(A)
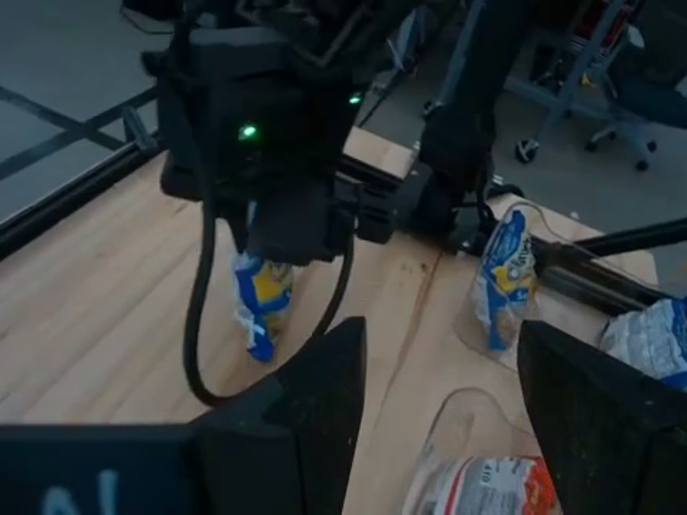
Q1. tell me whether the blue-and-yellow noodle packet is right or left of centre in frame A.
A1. right

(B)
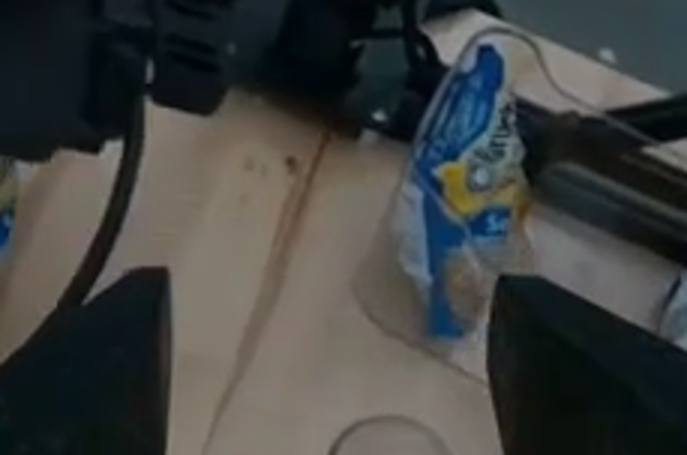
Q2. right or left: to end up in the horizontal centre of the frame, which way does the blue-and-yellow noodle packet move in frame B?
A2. left

